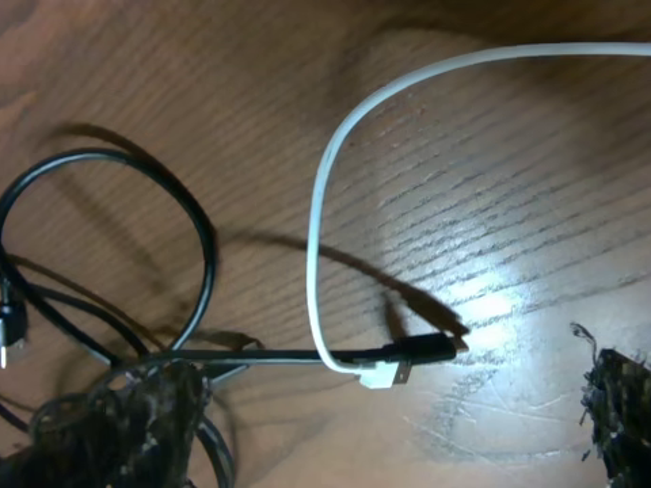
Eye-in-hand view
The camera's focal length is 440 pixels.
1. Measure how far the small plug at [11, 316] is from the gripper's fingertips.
about 8.9 inches
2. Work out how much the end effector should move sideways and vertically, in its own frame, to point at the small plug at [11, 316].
7.4 inches to the left, 2.2 inches down
